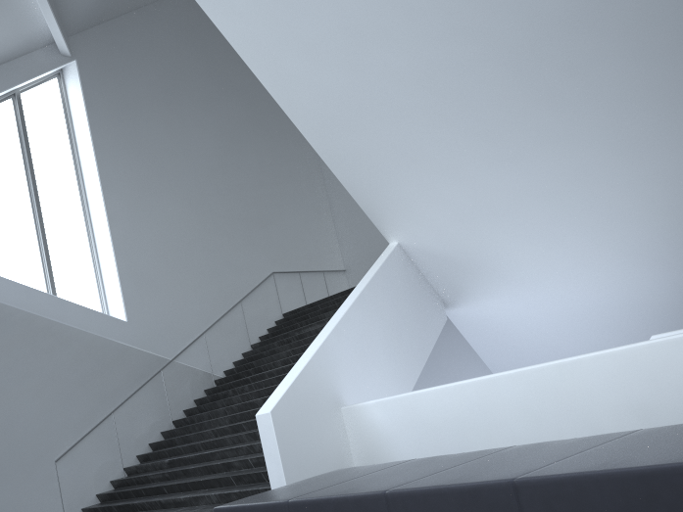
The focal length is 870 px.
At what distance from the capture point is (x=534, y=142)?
11.6 meters

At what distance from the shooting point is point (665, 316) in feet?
46.2

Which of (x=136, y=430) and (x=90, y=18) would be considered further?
(x=90, y=18)

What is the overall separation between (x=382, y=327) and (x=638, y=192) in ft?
15.4

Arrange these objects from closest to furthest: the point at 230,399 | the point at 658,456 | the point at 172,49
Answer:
1. the point at 658,456
2. the point at 230,399
3. the point at 172,49

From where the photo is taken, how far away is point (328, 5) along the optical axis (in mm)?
11008

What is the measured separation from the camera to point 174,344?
18.8m

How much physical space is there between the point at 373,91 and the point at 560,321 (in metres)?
6.19

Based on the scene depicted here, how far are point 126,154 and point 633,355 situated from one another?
44.2 feet

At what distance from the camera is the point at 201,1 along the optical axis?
12129mm

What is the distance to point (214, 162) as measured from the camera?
21.7m

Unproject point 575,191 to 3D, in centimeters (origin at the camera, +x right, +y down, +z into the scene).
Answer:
(327, -90, 1218)

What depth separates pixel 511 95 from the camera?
36.1 feet

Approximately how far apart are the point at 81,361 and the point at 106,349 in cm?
67

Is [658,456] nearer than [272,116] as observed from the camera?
Yes

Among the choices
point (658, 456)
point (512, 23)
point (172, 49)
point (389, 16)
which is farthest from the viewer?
point (172, 49)

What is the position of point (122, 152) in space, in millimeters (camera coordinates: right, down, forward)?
(-4847, -2303, 19169)

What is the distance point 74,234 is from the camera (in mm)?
18210

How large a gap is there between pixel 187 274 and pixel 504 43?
11346 millimetres

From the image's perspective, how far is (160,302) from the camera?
18815mm

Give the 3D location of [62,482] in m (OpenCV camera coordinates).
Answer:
(-5.03, 4.08, 15.60)

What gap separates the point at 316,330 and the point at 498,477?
515 inches

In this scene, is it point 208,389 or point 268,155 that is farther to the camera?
point 268,155
